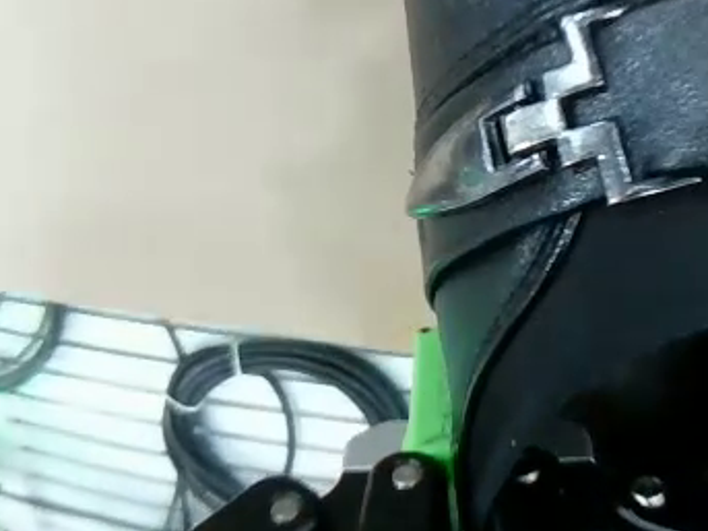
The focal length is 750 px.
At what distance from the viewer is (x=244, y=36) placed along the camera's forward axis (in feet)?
0.920

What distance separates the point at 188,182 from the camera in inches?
12.20

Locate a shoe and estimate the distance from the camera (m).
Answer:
(684,7), 0.074 m

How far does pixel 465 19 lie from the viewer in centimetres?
9.5

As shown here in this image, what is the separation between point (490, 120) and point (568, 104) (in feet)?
0.036

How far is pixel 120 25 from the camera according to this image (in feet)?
0.943

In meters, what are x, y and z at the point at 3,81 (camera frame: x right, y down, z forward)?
(-0.160, -0.078, 0.307)

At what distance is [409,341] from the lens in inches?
12.65

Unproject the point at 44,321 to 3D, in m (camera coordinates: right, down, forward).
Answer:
(-0.234, 0.044, 0.536)

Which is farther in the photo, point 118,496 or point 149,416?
point 118,496

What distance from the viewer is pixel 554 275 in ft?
0.279

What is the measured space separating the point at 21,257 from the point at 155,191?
0.285ft

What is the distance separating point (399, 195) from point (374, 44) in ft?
0.197

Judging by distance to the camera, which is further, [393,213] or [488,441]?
[393,213]

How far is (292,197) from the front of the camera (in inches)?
11.97

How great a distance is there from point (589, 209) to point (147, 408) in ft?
1.705

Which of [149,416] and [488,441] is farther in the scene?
[149,416]

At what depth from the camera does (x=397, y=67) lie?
10.82 inches
